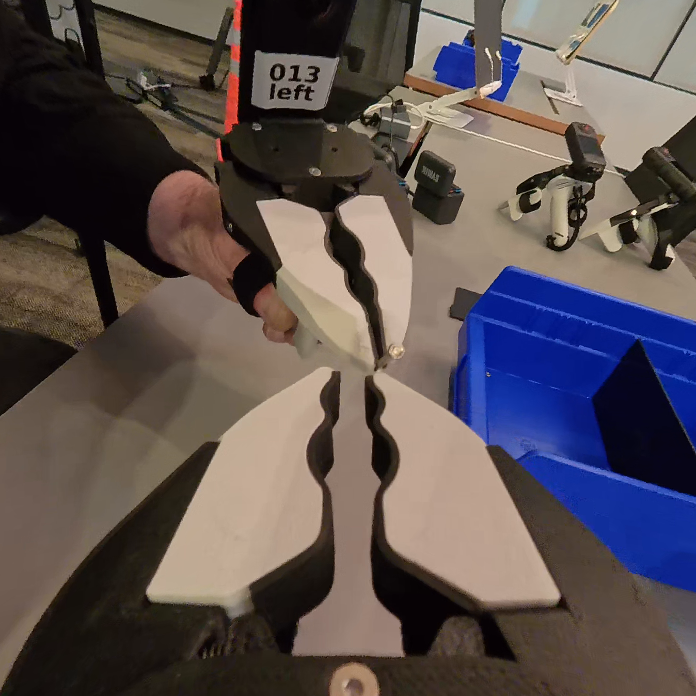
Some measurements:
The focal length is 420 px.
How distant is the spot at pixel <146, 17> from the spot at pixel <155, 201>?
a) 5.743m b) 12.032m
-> a
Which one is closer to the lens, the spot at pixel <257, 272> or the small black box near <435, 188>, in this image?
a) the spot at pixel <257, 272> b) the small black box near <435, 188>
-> a
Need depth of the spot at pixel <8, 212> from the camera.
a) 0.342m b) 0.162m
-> a
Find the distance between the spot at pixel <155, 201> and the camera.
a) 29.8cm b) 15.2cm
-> a
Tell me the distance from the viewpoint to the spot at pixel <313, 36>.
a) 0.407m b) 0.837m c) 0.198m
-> c
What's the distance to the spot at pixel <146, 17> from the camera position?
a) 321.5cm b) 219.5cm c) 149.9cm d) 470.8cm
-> d
